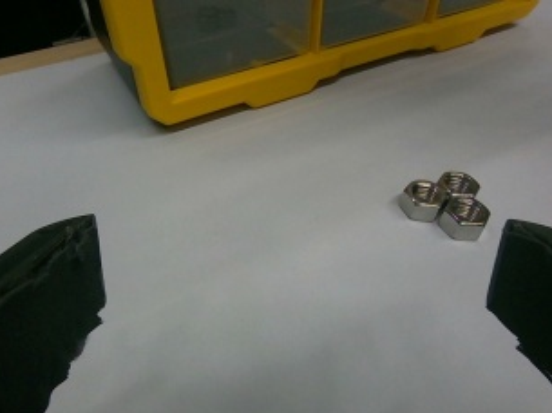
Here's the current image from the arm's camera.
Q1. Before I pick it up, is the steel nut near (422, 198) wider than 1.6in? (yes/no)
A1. No

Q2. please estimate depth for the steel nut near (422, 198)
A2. About 8.3in

